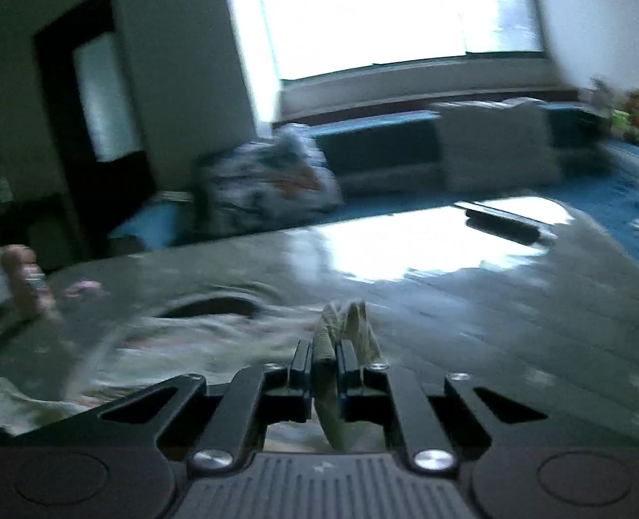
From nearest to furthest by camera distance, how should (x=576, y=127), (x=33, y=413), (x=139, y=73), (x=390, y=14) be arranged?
(x=33, y=413), (x=576, y=127), (x=139, y=73), (x=390, y=14)

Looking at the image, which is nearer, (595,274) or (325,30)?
(595,274)

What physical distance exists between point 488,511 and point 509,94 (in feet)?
8.52

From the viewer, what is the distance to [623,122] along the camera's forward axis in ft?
4.42

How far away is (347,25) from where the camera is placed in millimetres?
2418

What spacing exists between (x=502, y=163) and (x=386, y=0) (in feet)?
5.35

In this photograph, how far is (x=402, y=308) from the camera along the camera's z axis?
41.0 centimetres

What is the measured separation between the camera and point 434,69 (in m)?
2.34

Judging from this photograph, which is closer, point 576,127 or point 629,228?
point 629,228

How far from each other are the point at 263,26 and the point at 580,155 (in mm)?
2322

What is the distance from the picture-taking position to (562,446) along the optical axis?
0.173 feet

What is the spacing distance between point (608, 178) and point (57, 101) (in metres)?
3.70

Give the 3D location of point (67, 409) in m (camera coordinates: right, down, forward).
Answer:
(-0.279, 0.166, 0.322)

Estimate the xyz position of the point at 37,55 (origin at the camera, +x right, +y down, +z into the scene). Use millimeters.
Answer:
(-2241, -1607, 2008)

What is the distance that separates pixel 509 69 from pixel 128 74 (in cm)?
266.7

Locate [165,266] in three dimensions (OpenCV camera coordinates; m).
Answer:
(-0.297, 0.014, 0.683)

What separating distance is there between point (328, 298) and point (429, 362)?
0.17 metres

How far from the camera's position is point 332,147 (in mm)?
1923

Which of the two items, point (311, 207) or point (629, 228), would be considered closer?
point (629, 228)

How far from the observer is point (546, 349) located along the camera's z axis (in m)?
0.29

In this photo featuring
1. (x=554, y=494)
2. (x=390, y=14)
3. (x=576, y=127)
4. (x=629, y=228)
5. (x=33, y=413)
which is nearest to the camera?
(x=554, y=494)

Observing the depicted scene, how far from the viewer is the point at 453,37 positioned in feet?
7.61

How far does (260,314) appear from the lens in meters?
0.46
